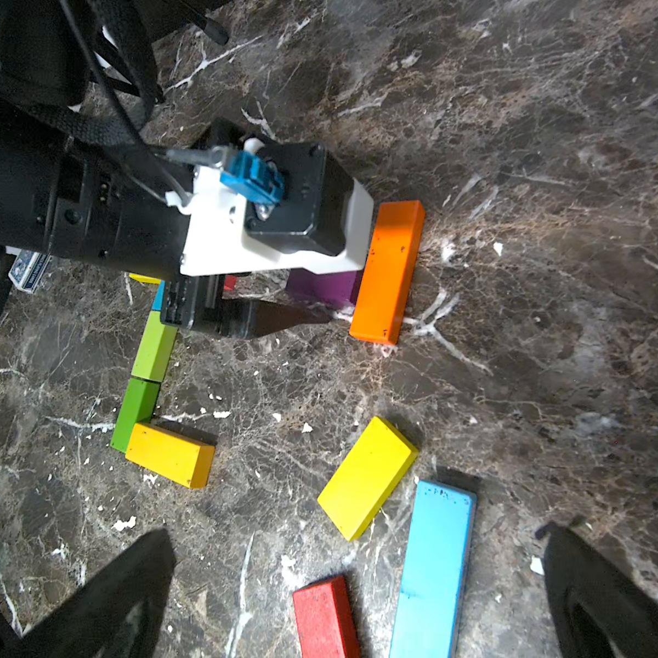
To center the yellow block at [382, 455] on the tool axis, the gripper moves 0.017 m right and 0.061 m down.
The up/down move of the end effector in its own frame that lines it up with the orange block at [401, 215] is 0.047 m up.
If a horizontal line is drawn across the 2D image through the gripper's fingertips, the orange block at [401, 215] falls above it.
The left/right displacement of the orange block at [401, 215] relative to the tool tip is 0.031 m right.
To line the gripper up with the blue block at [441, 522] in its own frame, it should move 0.045 m right and 0.072 m down.
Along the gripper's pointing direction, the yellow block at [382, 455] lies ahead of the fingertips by 0.097 m.
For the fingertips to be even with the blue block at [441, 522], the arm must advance 0.065 m.
